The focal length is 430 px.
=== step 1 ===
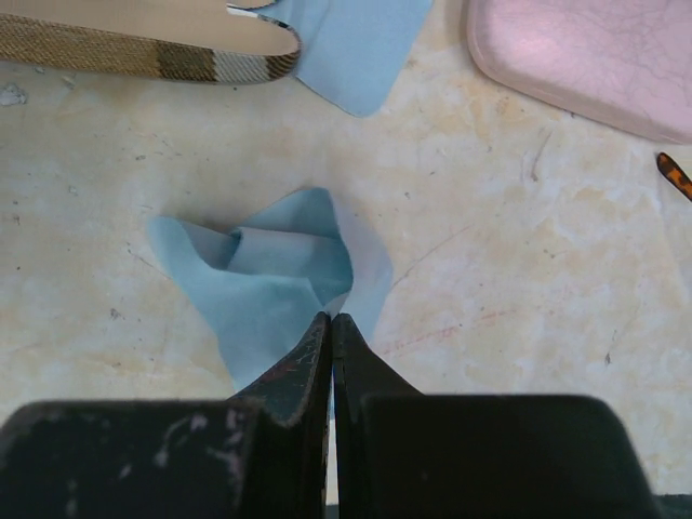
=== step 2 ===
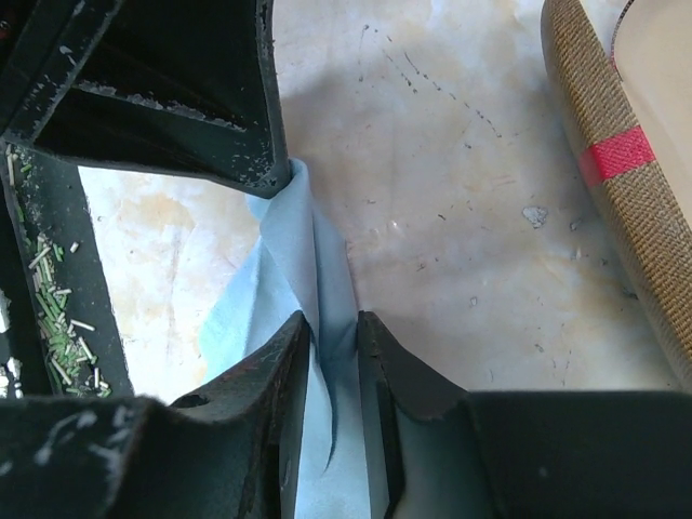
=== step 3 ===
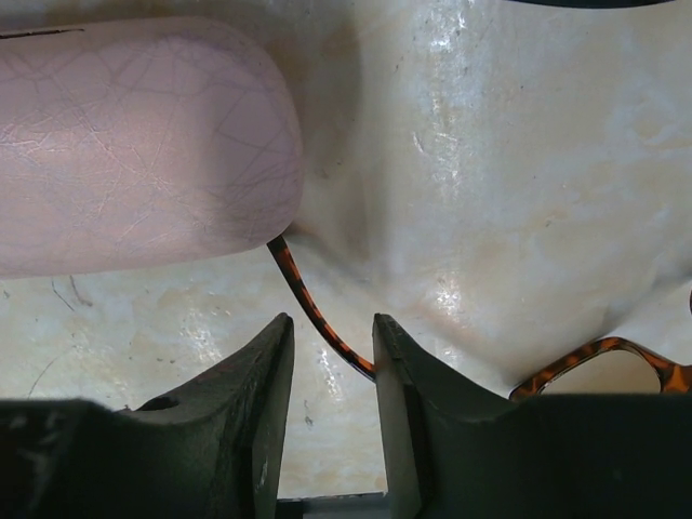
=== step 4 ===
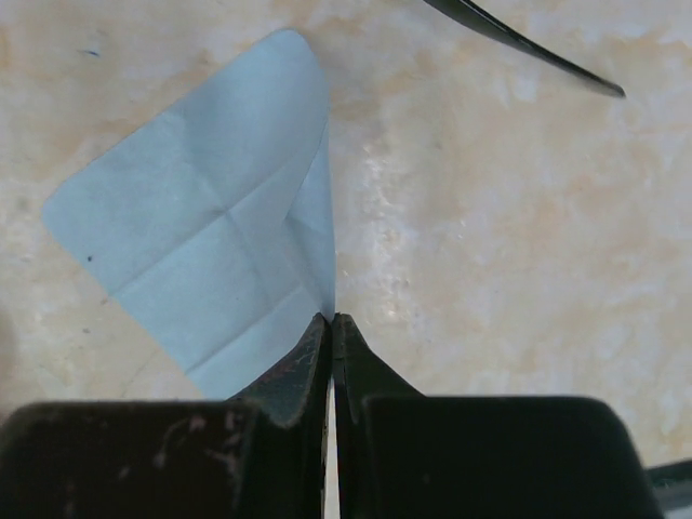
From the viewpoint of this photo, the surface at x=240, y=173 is 184 millimeters away.
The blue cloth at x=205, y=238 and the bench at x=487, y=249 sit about 137 millimeters from each other.
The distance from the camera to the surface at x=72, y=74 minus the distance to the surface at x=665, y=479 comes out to -118 millimeters.
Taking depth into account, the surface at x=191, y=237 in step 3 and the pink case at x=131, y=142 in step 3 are 29 millimeters apart.
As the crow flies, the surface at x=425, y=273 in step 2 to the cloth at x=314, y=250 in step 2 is 42 millimeters.
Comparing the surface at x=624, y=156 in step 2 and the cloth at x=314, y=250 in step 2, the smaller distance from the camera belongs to the surface at x=624, y=156 in step 2.
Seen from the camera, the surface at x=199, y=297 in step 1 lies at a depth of 180 millimeters.
